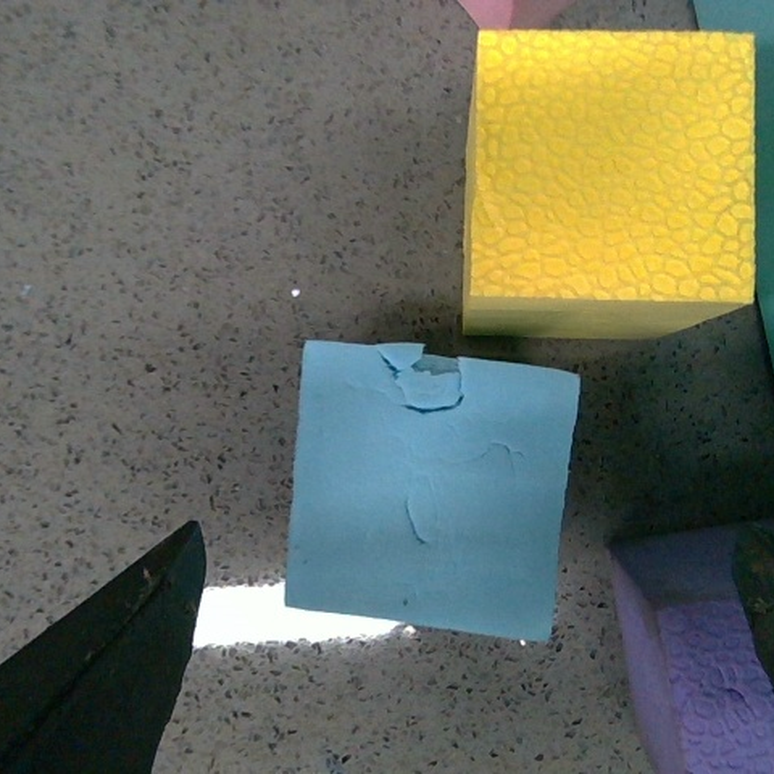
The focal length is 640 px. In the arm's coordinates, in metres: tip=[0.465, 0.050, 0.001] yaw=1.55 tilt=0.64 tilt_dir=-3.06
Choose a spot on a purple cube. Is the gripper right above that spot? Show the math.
Purple cube: pixel (705, 705)
Spot straight below the gripper: (453, 520)
Gap right in the image ≈ 0.052 m
Gap up in the image ≈ -0.037 m
Image right, in the arm's axes = (cos(yaw), sin(yaw)) = (cos(1.55), sin(1.55)) = (0.021, 1.000)
Image up, in the arm's axes = (-sin(yaw), cos(yaw)) = (-1.000, 0.021)
Move = gap right × image right + gap up × image up = 0.052 × (0.021, 1.000) + (-0.037) × (-1.000, 0.021) = (0.038, 0.051) m
New position = tip + move = (0.465, 0.050) + (0.038, 0.051) = (0.503, 0.101) m
Length of the move = √(0.038² + 0.051²) = 0.064 m
Lined up (within 0.02 m)? 0.064 ≥ 0.02, so no
